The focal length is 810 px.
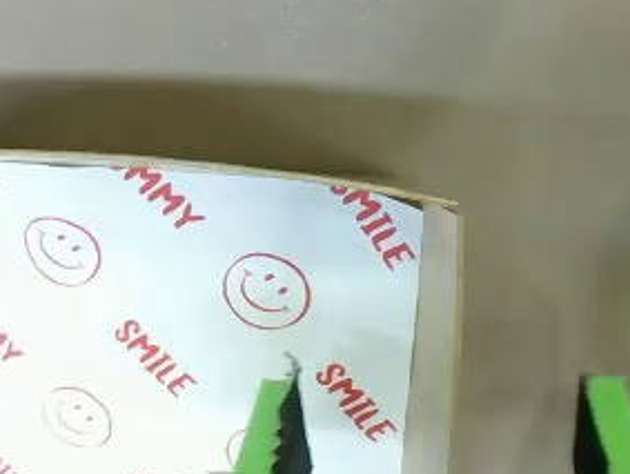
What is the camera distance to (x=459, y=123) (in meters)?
0.14

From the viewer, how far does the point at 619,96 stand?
0.438 ft

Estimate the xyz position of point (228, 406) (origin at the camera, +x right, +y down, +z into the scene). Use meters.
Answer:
(-0.020, 0.037, 0.176)

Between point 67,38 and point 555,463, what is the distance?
0.441 ft

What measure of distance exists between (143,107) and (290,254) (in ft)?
0.13

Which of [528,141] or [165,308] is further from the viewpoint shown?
[165,308]

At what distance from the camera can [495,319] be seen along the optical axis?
0.512 ft

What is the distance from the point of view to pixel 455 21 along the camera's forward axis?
133 mm

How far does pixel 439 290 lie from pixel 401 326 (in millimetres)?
15

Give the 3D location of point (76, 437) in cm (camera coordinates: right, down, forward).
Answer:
(-5.8, 4.8, 18.6)

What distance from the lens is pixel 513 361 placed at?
0.522 ft

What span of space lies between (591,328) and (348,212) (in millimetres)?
54

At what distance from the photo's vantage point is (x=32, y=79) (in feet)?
0.50

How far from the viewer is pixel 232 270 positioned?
0.16m

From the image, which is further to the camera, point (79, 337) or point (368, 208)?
point (79, 337)

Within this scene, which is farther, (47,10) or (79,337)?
(79,337)

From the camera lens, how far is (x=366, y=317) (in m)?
0.16

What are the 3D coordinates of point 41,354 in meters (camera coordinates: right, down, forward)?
(-0.063, 0.027, 0.178)

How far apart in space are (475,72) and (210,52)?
0.156ft

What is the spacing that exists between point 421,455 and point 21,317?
9.3 cm

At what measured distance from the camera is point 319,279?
0.16 meters
